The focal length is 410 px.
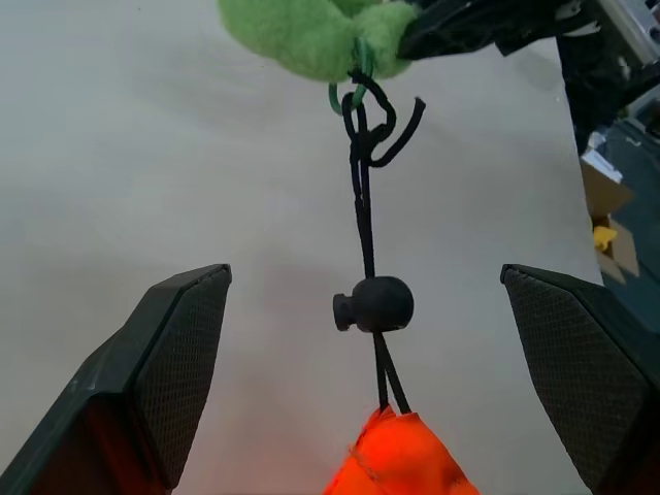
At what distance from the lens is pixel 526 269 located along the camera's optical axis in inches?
3.78

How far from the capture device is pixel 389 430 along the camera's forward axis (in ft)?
0.305

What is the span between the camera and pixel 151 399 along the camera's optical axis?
62 millimetres

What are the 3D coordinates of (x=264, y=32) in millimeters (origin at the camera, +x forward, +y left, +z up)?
(128, 21, 69)

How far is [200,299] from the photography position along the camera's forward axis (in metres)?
0.085

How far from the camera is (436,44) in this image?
14.6 centimetres

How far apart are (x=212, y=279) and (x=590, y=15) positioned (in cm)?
17.3

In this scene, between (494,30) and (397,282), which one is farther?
(494,30)

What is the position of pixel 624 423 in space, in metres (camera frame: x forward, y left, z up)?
(0.062, -0.045, -0.027)

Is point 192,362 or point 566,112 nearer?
point 192,362

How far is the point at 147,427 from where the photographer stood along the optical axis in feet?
0.201

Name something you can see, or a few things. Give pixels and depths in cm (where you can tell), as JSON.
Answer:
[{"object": "thin black cord", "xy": [362, 197]}, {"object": "round black stopper", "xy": [372, 305], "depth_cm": 9.6}]

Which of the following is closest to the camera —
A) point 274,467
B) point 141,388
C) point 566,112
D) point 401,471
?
point 141,388

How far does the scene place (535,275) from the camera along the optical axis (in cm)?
9.1

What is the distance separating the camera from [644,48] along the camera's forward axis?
0.147 metres

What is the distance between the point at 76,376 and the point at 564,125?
38.0 centimetres

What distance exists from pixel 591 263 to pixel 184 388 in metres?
0.259
